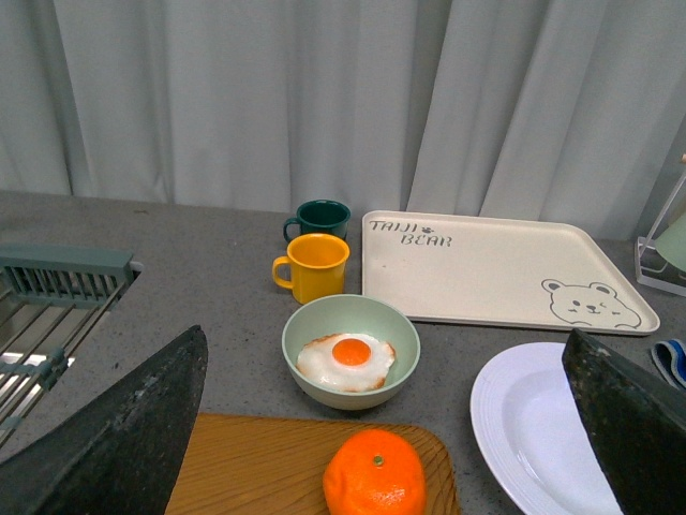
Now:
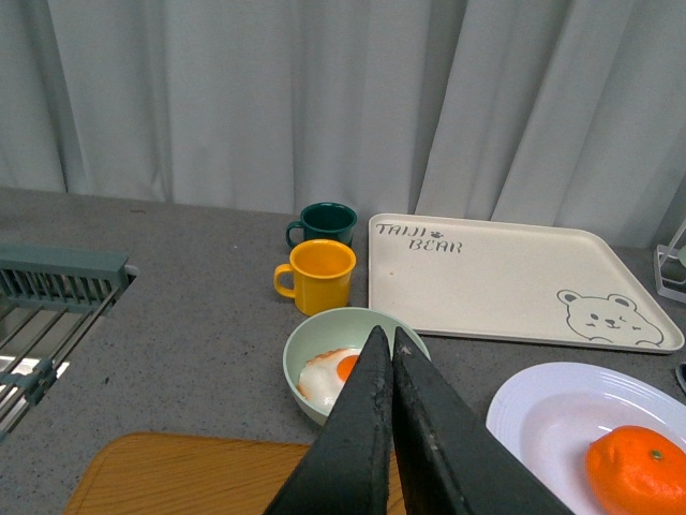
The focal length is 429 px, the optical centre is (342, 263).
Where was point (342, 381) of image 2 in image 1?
[337, 362]
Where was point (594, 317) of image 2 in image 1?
[576, 303]
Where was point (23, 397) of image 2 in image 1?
[36, 384]
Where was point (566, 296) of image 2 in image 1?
[550, 285]
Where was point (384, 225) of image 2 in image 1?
[377, 222]
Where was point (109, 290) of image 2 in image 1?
[115, 286]
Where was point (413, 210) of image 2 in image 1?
[404, 207]
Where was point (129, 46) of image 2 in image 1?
[132, 54]
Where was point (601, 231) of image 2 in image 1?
[585, 224]
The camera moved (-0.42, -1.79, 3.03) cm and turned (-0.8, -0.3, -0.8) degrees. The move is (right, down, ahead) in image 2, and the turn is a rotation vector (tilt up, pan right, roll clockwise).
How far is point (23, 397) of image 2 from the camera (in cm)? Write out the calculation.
Same point in image 1: (36, 384)
Lens distortion: small
Corrected for the turn = (36, 384) rotated by (0.8, 0.3, 0.8) degrees = (39, 373)
Parallax in y = 373 - 397 = -24 px
Pixels from centre = 373 - 263 = 110 px
Depth = (focal length * move down - pixels from centre * move ahead) / parallax = (429 * (-1.79) - 110 * 3.03) / (-24) = (-767.91 - 333.3) / (-24) = -1101.21 / (-24) = 45.9 cm
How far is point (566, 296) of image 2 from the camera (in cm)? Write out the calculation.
Same point in image 1: (550, 285)
Lens distortion: small
Corrected for the turn = (550, 285) rotated by (0.8, 0.3, 0.8) degrees = (552, 282)
Parallax in x = 552 - 566 = -14 px
Pixels from centre = 552 - 342 = 210 px
Depth = (focal length * move right - pixels from centre * move ahead) / parallax = (429 * (-0.42) - 210 * 3.03) / (-14) = (-180.18 - 636.3) / (-14) = -816.48 / (-14) = 58.3 cm
